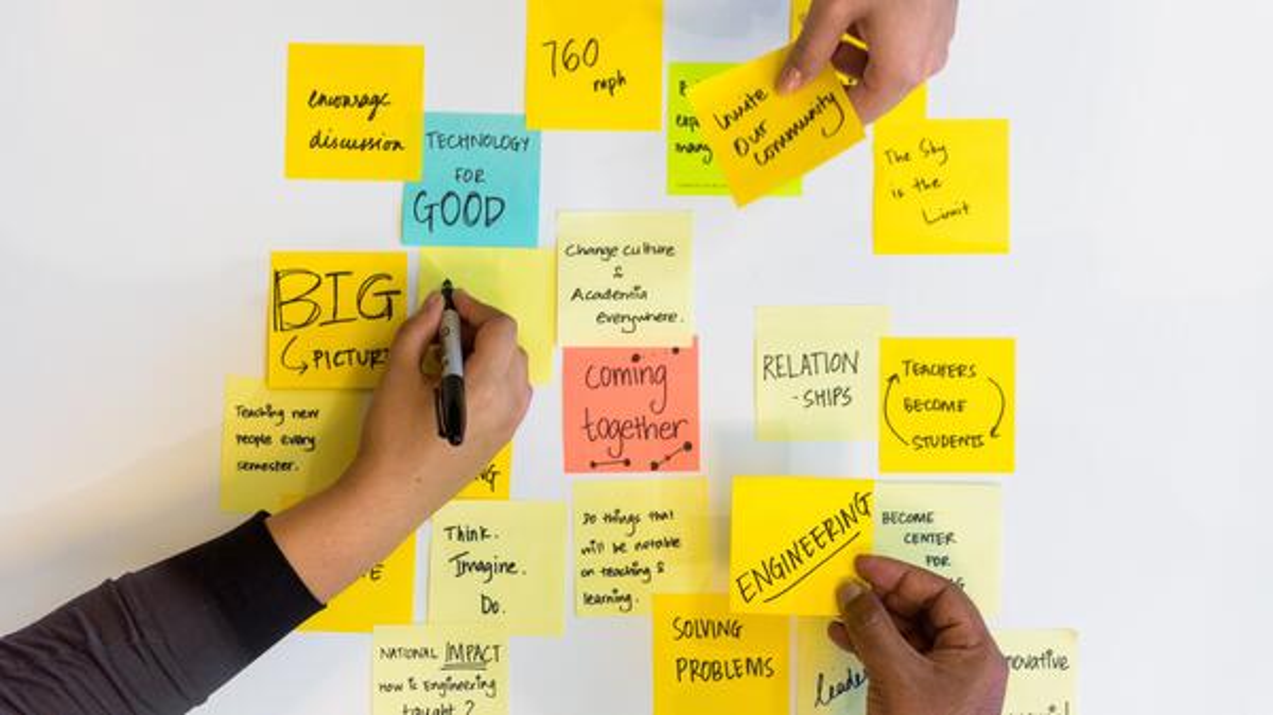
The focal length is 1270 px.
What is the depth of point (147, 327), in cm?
71.4
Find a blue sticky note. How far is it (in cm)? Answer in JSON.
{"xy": [474, 183], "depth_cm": 71.7}
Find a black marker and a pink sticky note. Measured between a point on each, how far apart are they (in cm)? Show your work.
Black marker: at (450, 372), depth ≈ 65.4 cm
Pink sticky note: at (631, 408), depth ≈ 72.4 cm
Offset across the image ≈ 9.5 cm
Depth offset = 72.4 − 65.4 = 7.0 cm
Straight-line distance = √(offset across the image² + depth offset²) = √(9.5² + 7.0²) = 11.8 cm
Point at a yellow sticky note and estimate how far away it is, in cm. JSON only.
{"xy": [771, 124], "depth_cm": 68.4}
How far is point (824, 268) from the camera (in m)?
0.727
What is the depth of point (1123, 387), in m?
0.738
